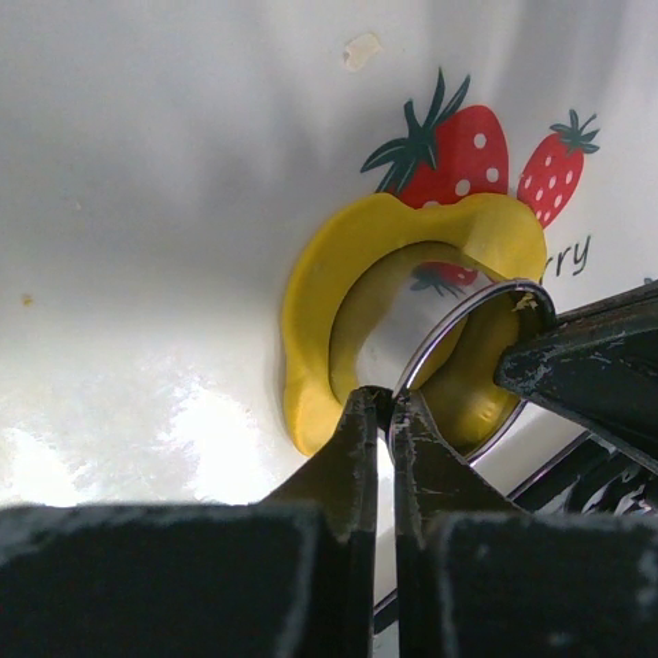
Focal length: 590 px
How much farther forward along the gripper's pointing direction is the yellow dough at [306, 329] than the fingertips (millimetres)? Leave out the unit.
15

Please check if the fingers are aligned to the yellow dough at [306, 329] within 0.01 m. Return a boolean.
false

